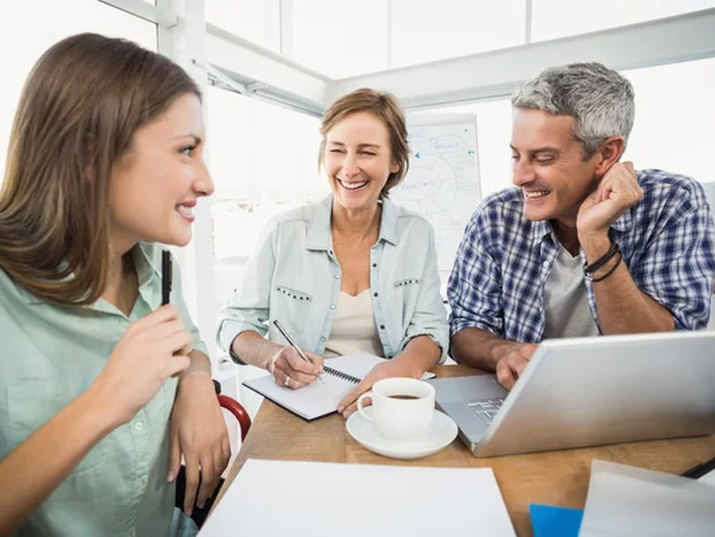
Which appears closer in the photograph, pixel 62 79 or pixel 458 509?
pixel 458 509

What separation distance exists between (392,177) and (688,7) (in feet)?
8.36

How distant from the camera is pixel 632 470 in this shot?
53cm

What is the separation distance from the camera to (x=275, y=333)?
1400 mm

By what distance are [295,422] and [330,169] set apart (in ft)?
3.23

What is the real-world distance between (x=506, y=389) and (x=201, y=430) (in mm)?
601

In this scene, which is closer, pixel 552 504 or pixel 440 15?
pixel 552 504

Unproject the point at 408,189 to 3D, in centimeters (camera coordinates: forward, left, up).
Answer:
(310, -35, 55)

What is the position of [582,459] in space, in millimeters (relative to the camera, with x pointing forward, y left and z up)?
(676, -339, -288)

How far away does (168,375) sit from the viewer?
23.0 inches

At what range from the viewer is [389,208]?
159cm

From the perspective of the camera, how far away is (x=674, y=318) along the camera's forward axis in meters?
1.26

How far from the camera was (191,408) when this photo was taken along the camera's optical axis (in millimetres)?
823

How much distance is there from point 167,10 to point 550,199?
2.22 metres

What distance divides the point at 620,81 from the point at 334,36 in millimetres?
2896

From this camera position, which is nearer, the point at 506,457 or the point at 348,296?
the point at 506,457

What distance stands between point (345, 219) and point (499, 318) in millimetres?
626

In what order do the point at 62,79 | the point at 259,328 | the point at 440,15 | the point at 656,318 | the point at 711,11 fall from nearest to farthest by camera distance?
1. the point at 62,79
2. the point at 656,318
3. the point at 259,328
4. the point at 711,11
5. the point at 440,15

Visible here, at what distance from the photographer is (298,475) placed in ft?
1.97

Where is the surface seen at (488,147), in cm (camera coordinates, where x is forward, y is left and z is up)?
(342, -101, 93)

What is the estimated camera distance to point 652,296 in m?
1.30

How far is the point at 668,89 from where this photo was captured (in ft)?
9.67

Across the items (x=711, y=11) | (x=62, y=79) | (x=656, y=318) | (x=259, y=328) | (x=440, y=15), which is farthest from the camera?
(x=440, y=15)
